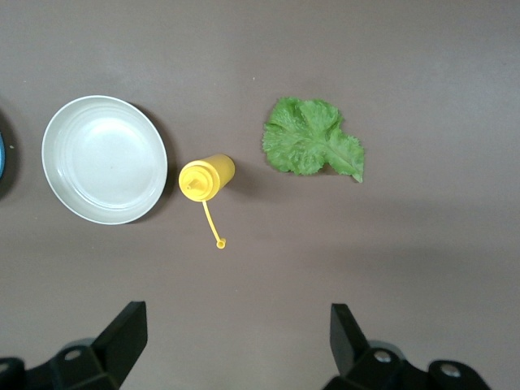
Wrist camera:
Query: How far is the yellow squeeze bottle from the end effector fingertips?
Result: approximately 20.6 centimeters
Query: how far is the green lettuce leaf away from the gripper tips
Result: approximately 34.5 centimeters
